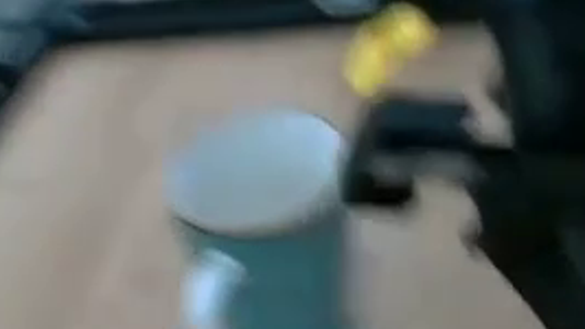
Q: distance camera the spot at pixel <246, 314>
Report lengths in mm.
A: Somewhere near 360 mm.
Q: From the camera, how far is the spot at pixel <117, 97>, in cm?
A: Close to 65.3 cm.
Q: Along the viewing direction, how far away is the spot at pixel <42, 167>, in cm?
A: Roughly 58.2 cm.
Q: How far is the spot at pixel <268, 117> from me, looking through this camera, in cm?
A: Its depth is about 38.4 cm.
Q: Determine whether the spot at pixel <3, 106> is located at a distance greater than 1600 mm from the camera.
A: No
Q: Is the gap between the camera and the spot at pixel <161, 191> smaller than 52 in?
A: Yes
